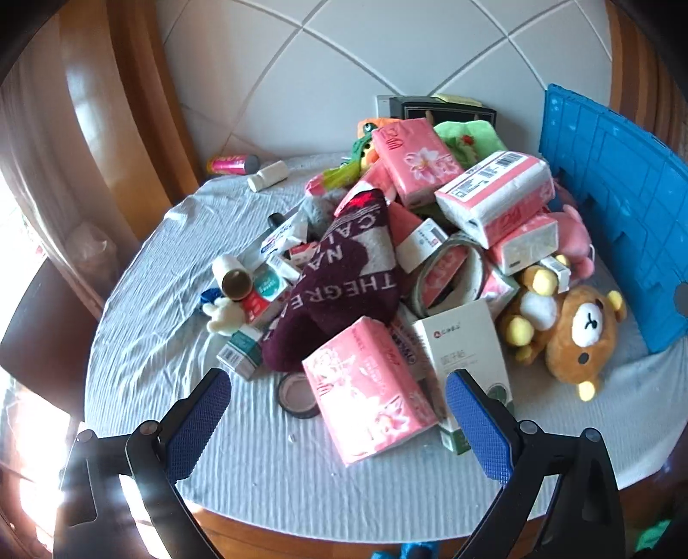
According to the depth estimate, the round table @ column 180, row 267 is 0.469 m from the camera.
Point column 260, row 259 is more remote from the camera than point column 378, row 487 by 0.205 m.
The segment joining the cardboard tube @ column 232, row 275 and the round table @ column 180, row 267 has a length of 0.222 m.
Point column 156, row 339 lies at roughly 0.354 m from the camera.
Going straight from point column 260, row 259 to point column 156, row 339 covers 0.222 m.
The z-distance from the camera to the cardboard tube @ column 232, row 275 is 0.339 m.
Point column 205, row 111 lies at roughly 0.640 m from the camera.
